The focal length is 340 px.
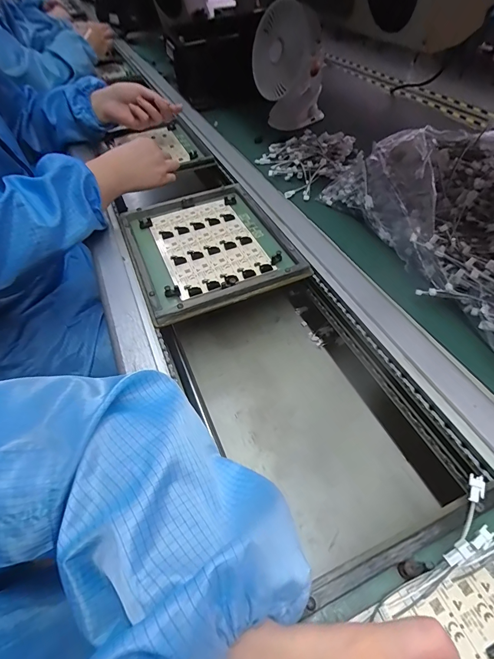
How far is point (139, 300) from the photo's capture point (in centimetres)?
40.7

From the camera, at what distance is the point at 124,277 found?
0.433 m

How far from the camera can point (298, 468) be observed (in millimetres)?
385

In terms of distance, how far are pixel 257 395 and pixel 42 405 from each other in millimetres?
253

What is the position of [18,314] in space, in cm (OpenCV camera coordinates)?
(-39.9, -2.5, 59.6)

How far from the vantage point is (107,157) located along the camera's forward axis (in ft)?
1.690

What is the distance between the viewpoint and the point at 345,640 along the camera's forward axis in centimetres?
16.3

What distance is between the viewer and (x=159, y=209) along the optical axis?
0.546 meters

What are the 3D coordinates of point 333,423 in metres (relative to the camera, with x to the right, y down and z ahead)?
(0.105, 0.115, 0.415)

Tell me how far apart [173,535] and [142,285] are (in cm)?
29.6

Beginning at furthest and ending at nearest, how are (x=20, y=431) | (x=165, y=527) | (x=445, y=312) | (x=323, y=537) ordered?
1. (x=445, y=312)
2. (x=323, y=537)
3. (x=20, y=431)
4. (x=165, y=527)

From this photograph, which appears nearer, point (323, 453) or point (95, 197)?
point (323, 453)

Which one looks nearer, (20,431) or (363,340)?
(20,431)

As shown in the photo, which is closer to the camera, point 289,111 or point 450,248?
point 450,248

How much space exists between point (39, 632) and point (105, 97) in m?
0.796

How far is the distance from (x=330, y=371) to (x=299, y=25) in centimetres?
53.2

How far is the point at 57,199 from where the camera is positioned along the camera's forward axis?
43.4 centimetres

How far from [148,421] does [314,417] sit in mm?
230

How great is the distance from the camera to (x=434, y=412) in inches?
12.33

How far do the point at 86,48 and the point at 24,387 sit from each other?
1.028m

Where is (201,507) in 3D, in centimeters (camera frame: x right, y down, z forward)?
(-3.0, 11.9, 22.9)

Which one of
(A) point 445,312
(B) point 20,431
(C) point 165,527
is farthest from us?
(A) point 445,312

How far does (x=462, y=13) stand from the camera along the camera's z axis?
1.591 ft
